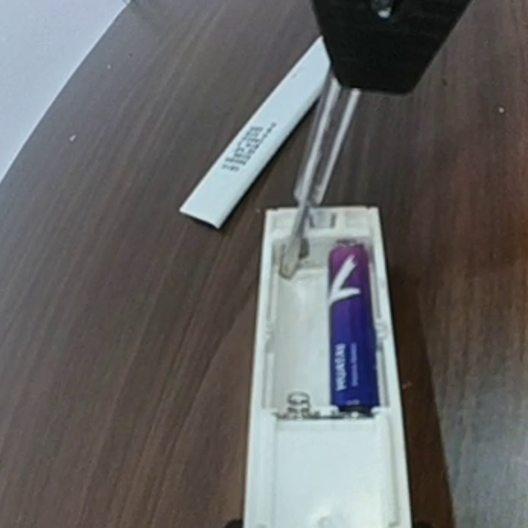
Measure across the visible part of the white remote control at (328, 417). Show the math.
Physical size ≈ 2.9 cm
Opposite edges: (248, 417), (402, 417)
Size in the image = 402 - 248 = 154 px
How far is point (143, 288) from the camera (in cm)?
20.3
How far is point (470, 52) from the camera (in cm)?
17.4
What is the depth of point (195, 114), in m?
0.265
